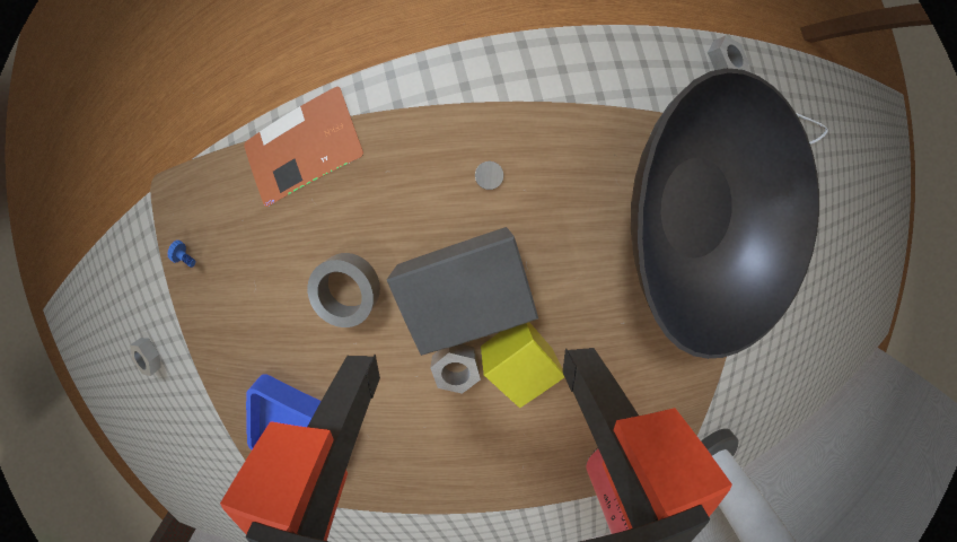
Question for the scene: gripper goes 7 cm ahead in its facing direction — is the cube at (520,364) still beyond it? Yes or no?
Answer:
No.
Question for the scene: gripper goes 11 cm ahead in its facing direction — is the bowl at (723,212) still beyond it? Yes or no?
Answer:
No.
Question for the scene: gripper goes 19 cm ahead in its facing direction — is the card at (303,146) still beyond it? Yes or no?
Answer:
No.
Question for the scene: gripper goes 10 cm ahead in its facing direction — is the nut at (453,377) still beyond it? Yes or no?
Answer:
No.
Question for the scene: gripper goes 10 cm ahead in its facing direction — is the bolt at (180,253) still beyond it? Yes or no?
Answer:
No.
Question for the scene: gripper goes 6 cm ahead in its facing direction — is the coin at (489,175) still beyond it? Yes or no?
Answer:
Yes.
